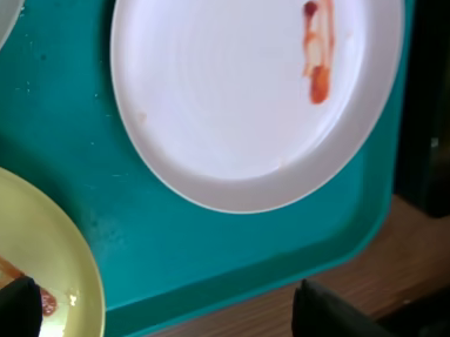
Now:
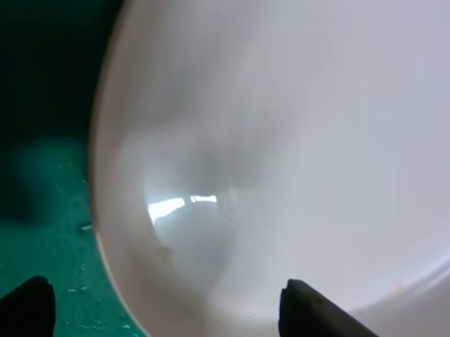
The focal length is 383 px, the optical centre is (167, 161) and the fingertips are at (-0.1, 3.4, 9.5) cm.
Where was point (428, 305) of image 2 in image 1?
[301, 171]
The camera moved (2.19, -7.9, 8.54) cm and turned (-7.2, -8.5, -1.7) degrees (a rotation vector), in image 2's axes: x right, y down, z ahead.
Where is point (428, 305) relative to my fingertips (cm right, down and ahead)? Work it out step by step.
Same point in image 1: (301, 171)
Lens distortion: small
With the camera's turn undone = (301, 171) rotated by (7.2, 8.5, 1.7) degrees = (370, 127)
Shift in y = 127 - 305 = -178 px
Pixels from centre = 127 - 161 = -34 px
Depth = (focal length × move down - pixels from centre × move ahead) / shift = (383 × (-7.9) - (-34) × 8.54) / (-178) = (-3025.7 - (-290.36)) / (-178) = -2735.34 / (-178) = 15.4 cm
Right of the camera ≈ 10.6 cm
Down from the camera ≈ 5.9 cm
From the fingertips = (right, down, depth) - fingertips = (10.6, 5.9, 15.4) - (-0.1, 3.4, 9.5) = (10.7, 2.5, 5.9) cm
If I closed now, would that point be between the fingertips? no
